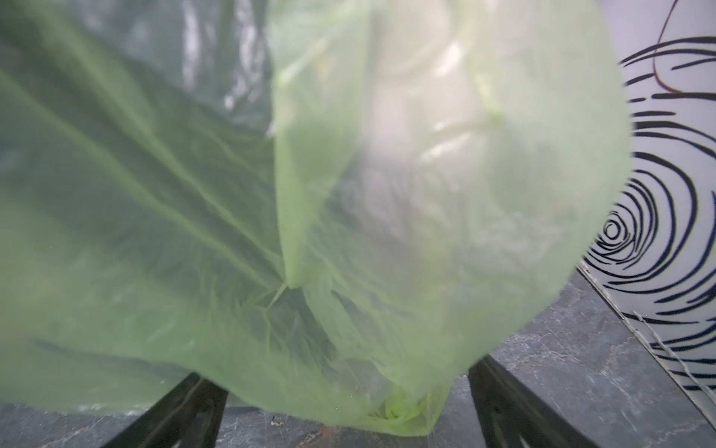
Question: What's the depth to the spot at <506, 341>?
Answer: Roughly 21.1 cm.

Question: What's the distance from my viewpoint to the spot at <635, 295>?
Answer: Roughly 27.5 cm.

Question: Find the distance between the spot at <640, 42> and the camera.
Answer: Roughly 26.9 cm.

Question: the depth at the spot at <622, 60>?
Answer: Roughly 28.7 cm.

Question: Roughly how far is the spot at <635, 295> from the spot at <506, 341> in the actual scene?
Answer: Roughly 19.5 cm.

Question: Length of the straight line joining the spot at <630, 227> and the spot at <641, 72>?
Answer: Roughly 15.7 cm.

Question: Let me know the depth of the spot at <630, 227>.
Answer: Roughly 28.2 cm.

